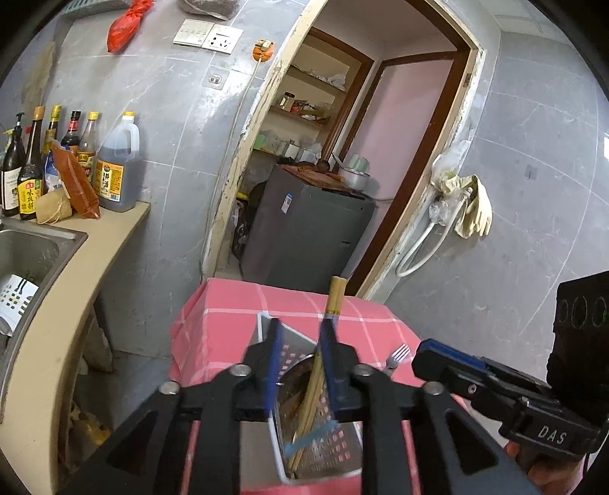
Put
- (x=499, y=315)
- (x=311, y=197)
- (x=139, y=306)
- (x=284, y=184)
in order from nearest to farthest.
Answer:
(x=499, y=315), (x=139, y=306), (x=311, y=197), (x=284, y=184)

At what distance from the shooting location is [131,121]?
36.9 cm

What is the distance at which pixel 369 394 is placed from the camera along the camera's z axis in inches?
2.52

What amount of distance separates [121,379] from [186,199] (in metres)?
0.834

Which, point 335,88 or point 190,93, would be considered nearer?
point 190,93

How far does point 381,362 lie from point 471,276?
60.5 cm

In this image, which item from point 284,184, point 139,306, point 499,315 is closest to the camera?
point 499,315

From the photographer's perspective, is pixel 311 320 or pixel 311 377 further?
pixel 311 320

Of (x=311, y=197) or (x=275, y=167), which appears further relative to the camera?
(x=275, y=167)

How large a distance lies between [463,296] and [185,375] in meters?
0.911

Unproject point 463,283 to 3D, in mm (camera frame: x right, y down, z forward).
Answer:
(626, 71, 744)

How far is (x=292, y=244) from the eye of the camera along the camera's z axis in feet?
4.027

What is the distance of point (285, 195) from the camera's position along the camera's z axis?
119.7 centimetres

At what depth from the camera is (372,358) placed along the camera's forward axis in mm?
397

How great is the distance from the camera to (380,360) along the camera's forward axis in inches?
15.71

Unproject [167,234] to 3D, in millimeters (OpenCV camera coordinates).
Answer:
(-403, -91, 623)

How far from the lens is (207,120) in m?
0.489

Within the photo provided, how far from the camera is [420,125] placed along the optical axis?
3.359ft

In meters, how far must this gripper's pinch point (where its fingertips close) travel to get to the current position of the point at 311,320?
0.285

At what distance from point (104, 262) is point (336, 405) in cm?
43.7

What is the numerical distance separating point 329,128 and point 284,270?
131.5 cm

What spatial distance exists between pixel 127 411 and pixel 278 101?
2.188 meters

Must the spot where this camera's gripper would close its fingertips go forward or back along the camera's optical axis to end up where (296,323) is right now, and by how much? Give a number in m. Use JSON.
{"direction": "forward", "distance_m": 0.261}

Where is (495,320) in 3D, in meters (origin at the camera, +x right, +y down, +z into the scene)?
(0.682, 0.196, 0.593)

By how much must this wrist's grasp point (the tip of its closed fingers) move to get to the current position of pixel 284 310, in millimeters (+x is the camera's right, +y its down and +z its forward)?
(-28, 45, 276)

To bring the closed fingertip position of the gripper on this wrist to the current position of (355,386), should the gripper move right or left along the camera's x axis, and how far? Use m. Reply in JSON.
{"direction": "right", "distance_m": 0.019}

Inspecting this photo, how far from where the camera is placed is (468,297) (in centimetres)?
71.5
